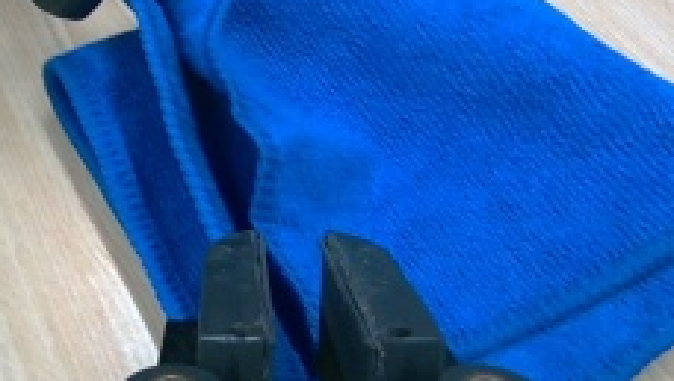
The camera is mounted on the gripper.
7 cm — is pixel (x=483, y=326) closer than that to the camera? no
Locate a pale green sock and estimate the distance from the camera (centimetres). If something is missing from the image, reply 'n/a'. n/a
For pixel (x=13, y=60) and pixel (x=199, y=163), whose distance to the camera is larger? pixel (x=13, y=60)
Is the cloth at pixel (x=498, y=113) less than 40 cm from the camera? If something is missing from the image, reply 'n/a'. yes
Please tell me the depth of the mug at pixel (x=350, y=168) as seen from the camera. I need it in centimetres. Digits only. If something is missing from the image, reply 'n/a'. n/a
